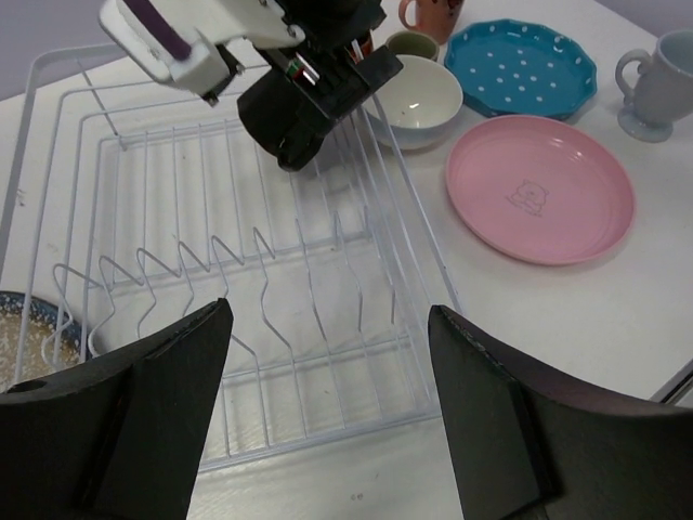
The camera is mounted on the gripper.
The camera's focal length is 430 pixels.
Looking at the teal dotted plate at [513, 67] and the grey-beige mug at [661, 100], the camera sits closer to the grey-beige mug.
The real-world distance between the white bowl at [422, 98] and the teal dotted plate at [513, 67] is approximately 16.1 cm.
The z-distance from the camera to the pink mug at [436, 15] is 55.1 cm.
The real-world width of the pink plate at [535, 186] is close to 19.5 cm.
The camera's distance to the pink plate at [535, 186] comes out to 47.0 cm.
